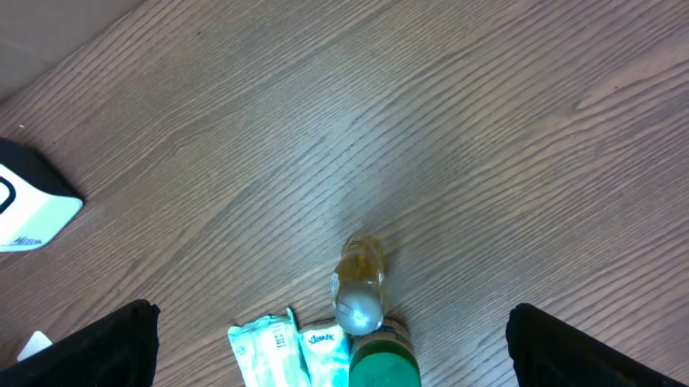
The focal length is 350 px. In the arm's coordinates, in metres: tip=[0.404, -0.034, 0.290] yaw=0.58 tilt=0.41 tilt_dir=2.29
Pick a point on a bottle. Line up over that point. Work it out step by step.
Bottle: pixel (357, 275)
Spot straight below the gripper: (358, 218)
Error right in the image ≈ 0.002 m
Error up in the image ≈ -0.028 m
Image right, in the arm's axes = (cos(yaw), sin(yaw)) = (cos(0.58), sin(0.58)) = (0.836, 0.548)
Image up, in the arm's axes = (-sin(yaw), cos(yaw)) = (-0.548, 0.836)
Move = error right · image right + error up · image up = 0.002 · (0.836, 0.548) + (-0.028) · (-0.548, 0.836) = (0.017, -0.022) m
New position = tip + move = (0.404, -0.034) + (0.017, -0.022) = (0.421, -0.056) m
Distance to move = √(0.017² + (-0.022)²) = 0.028 m
Lined up already (within 0.02 m)? 0.028 ≥ 0.02, so no
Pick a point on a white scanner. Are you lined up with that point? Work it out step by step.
White scanner: pixel (41, 204)
Spot straight below the gripper: (358, 218)
Error right in the image ≈ -0.339 m
Error up in the image ≈ 0.014 m
Image right, in the arm's axes = (cos(yaw), sin(yaw)) = (cos(0.58), sin(0.58)) = (0.836, 0.548)
Image up, in the arm's axes = (-sin(yaw), cos(yaw)) = (-0.548, 0.836)
Move = error right · image right + error up · image up = -0.339 · (0.836, 0.548) + 0.014 · (-0.548, 0.836) = (-0.291, -0.174) m
New position = tip + move = (0.404, -0.034) + (-0.291, -0.174) = (0.113, -0.208) m
Distance to move = √((-0.291)² + (-0.174)²) = 0.339 m
Lined up (within 0.02 m)? 0.339 ≥ 0.02, so no
